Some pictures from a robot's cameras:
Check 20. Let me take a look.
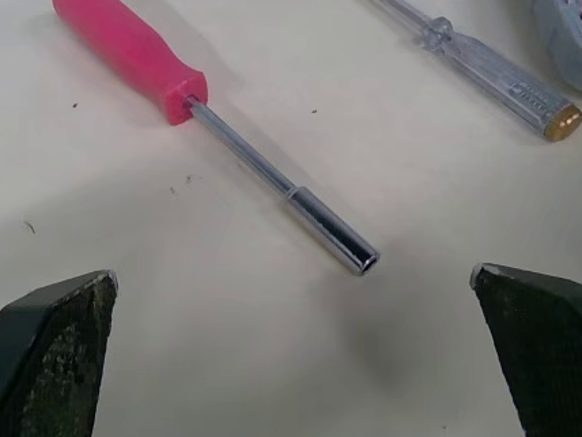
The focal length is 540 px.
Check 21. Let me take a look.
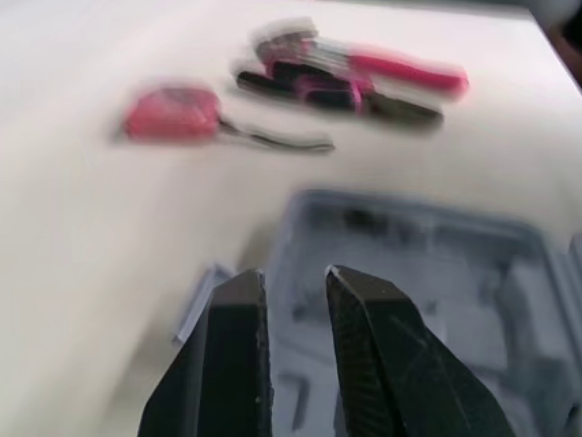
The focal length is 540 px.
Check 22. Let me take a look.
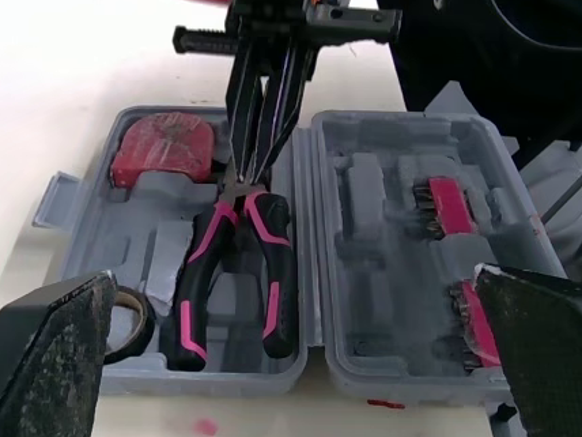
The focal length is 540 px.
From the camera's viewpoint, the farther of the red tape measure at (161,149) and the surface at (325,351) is the red tape measure at (161,149).
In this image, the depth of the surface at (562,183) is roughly 429mm.
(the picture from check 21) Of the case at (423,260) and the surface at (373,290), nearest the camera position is the surface at (373,290).
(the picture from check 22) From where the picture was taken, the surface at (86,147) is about 342mm away.
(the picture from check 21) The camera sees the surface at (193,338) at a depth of 74mm.
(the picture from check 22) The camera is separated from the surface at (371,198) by 290mm.
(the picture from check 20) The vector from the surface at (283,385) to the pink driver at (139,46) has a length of 117mm.
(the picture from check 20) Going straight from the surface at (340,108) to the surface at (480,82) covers 49mm.
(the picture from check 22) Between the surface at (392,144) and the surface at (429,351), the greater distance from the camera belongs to the surface at (392,144).
